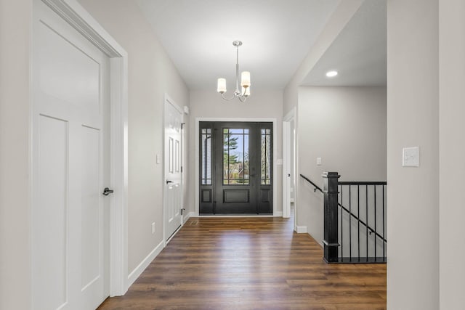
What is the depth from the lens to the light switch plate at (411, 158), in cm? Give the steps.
Opposite edges: (410, 147), (410, 167)
Real size across the view ≈ 11.4 cm
Size in the image = 167 − 147 = 20 px
Focal length ≈ 280 px
Depth = focal length × real size ÷ size in the image = 280 × 11.4 ÷ 20 = 159.6 cm
